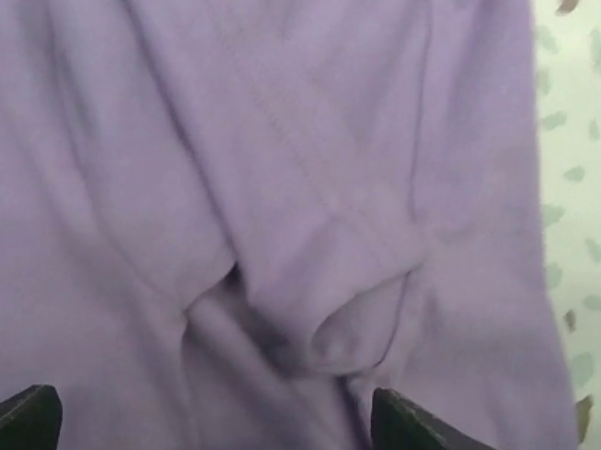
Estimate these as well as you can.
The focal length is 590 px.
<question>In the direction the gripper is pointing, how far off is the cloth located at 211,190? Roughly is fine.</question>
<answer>Approximately 0.06 m.</answer>
